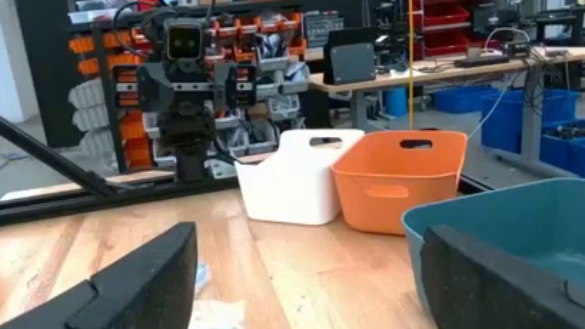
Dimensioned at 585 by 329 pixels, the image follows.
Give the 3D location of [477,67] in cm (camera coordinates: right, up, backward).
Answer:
(98.7, 52.0, -255.2)

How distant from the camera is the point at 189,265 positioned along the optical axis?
0.315 ft

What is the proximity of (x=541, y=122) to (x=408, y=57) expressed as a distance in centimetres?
97.9

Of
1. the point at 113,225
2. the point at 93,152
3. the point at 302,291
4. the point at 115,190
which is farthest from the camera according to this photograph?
the point at 93,152

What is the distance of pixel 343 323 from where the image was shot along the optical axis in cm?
40.0

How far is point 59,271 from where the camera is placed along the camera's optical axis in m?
0.528

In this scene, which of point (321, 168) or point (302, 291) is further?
point (321, 168)

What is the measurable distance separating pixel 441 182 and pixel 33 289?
1.514 feet

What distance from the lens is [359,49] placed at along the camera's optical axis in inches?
92.43

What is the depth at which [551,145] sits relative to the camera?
3.061m

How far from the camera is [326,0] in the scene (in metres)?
4.574

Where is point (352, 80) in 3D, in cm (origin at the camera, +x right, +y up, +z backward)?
(29.9, 42.4, -237.1)

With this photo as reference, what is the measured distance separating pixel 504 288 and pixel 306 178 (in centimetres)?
49.7

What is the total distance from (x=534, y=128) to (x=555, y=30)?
2203 millimetres

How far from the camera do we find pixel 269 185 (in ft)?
1.959

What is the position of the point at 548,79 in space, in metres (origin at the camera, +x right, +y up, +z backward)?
(1.681, 0.561, -3.152)

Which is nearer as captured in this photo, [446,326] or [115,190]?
[446,326]

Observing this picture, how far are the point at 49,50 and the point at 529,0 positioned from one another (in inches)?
194.30

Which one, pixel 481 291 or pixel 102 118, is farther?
pixel 102 118

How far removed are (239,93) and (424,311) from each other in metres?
0.350

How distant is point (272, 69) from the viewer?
2.311 meters

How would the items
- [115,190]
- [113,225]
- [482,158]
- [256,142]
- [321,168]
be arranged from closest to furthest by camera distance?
[321,168] < [113,225] < [115,190] < [256,142] < [482,158]

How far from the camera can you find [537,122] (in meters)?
2.995
